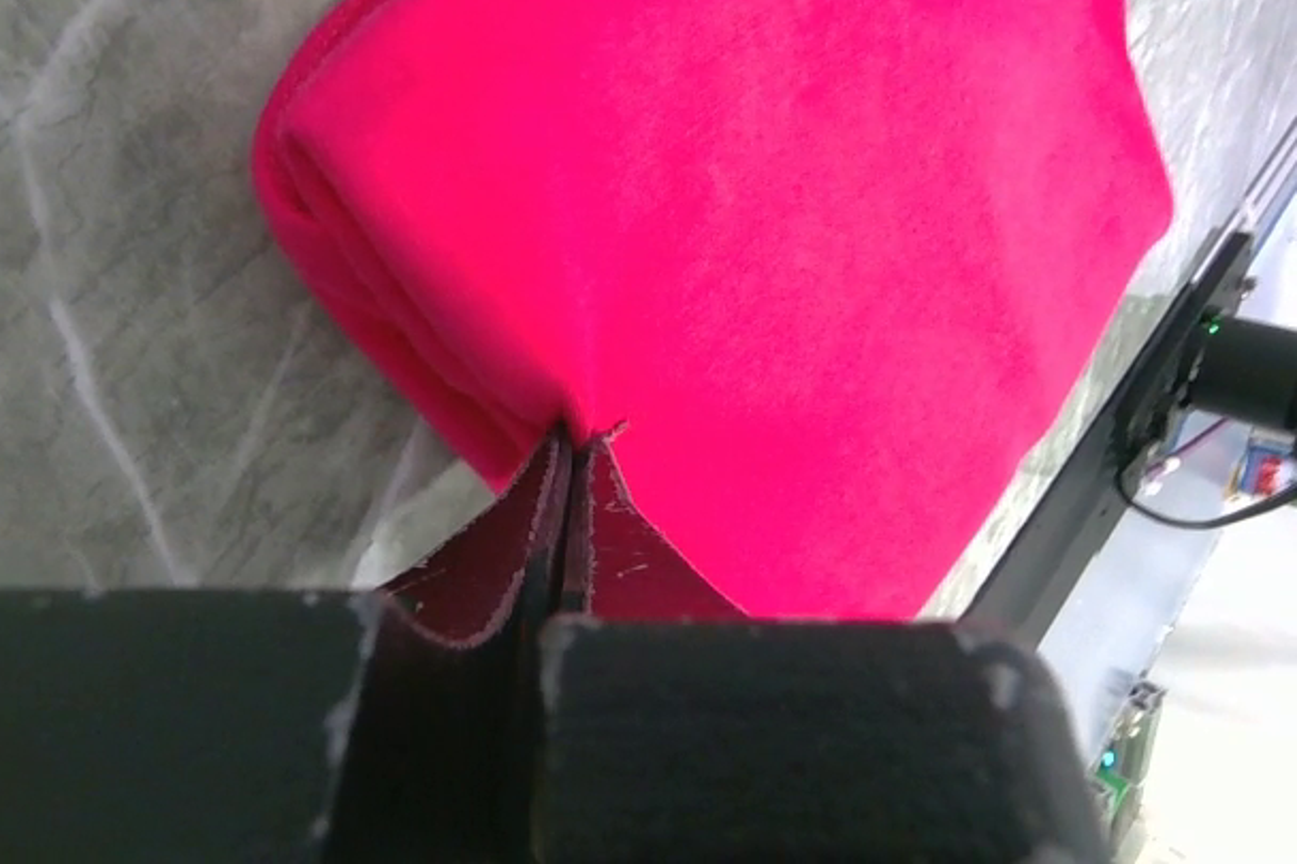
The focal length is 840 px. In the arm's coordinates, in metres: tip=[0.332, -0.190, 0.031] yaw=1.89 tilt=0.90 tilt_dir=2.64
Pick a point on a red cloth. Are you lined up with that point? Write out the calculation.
Red cloth: at (739, 150)
Where the gripper would land, going straight down: (505, 420)
Error right in the picture ≈ 0.046 m
Error up in the picture ≈ 0.051 m
Picture right, in the arm's axes = (cos(yaw), sin(yaw)) = (cos(1.89), sin(1.89)) = (-0.314, 0.949)
Picture up, in the arm's axes = (-sin(yaw), cos(yaw)) = (-0.949, -0.314)
Move = error right · picture right + error up · picture up = 0.046 · (-0.314, 0.949) + 0.051 · (-0.949, -0.314) = (-0.063, 0.028) m
New position = tip + move = (0.332, -0.190) + (-0.063, 0.028) = (0.269, -0.162) m
Distance to move = √((-0.063)² + 0.028²) = 0.069 m
Lined up (within 0.02 m)? 0.069 ≥ 0.02, so no
